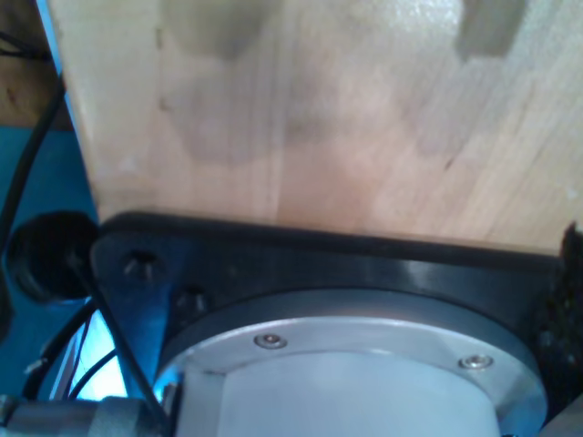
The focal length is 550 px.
<question>What's the camera depth reading for the spot at pixel (x=151, y=373) (cm)? Round it. Spell it out.</question>
<answer>sixteen centimetres</answer>
<question>How much distance lies between the spot at pixel (x=373, y=336) and the spot at pixel (x=31, y=278), point to point (cm)? Round it. Spell it out.</question>
<answer>nine centimetres</answer>
<question>Need depth of the black-and-metal mount at (x=346, y=299) from the camera. Use cm. Round it. Spell it out.</question>
<answer>thirteen centimetres</answer>
<question>The spot at pixel (x=31, y=278) — depth (cm)? Round it. Spell it out.</question>
<answer>fourteen centimetres</answer>
<question>What's the depth to the spot at pixel (x=332, y=260) (cm)? Round it. Spell it out.</question>
<answer>thirteen centimetres</answer>
<question>Any idea how far the spot at pixel (x=151, y=373) is from the spot at pixel (x=97, y=226) (cm)? Round it. Spell it out.</question>
<answer>five centimetres</answer>
<question>the depth at the spot at pixel (x=373, y=336) (cm)? Round it. Spell it out.</question>
<answer>fourteen centimetres</answer>
